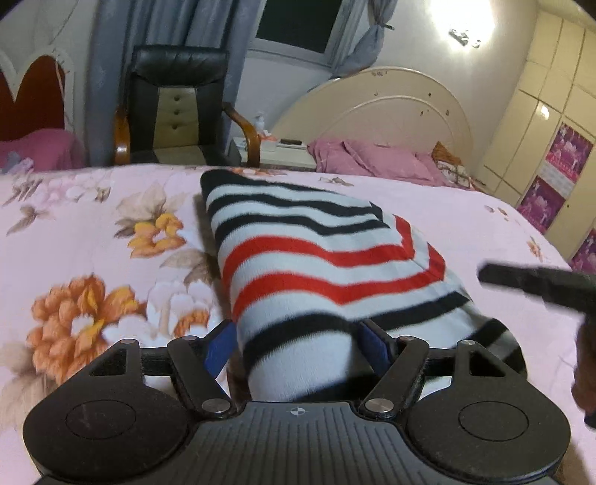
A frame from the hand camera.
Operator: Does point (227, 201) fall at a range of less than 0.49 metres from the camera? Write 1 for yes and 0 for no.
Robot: 1
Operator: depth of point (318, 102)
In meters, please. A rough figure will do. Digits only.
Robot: 1.48
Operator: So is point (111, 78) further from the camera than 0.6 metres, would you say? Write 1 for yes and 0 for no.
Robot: 1
